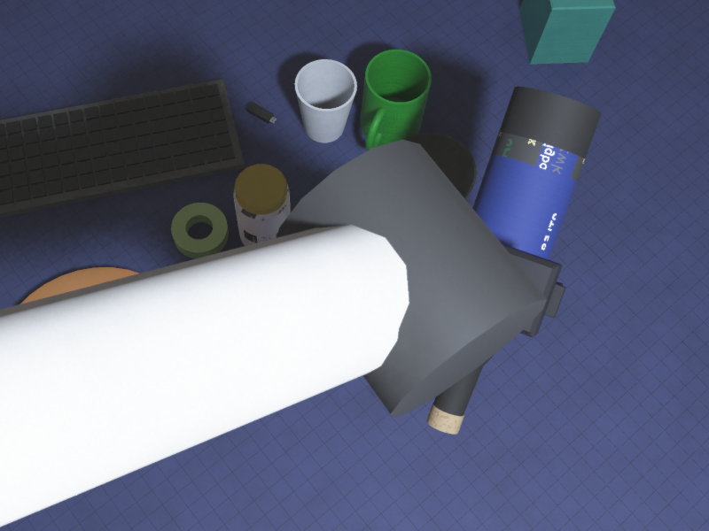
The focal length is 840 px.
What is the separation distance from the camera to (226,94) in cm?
107.7

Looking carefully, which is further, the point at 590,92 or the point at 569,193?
the point at 590,92

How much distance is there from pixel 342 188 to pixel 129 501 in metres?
0.59

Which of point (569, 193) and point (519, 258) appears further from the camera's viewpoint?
point (569, 193)

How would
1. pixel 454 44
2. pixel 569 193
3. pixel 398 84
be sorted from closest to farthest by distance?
pixel 569 193
pixel 398 84
pixel 454 44

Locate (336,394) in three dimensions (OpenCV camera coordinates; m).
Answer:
(-0.020, 0.145, 0.946)

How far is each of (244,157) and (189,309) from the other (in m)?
0.74

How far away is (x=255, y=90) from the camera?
1097 mm

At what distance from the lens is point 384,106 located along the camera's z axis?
995 mm

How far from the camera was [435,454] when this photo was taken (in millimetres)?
926

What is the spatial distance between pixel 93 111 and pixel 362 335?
0.78 m

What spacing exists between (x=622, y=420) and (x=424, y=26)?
1.900 ft

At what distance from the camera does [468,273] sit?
0.40 metres

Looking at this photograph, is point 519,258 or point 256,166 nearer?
point 519,258

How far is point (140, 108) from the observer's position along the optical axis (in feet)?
3.47

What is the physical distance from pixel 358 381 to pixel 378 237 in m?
0.56

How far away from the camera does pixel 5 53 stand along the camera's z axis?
1.10 meters

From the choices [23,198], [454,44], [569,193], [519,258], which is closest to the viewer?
[519,258]

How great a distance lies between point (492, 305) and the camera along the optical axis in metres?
0.40

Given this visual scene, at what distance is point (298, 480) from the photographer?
906 mm

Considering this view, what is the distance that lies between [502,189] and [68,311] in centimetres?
44.9

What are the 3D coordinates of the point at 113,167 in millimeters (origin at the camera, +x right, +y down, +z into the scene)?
(-292, -119, 1023)

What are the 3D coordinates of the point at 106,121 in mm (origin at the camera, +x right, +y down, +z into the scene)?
(-308, -179, 1047)
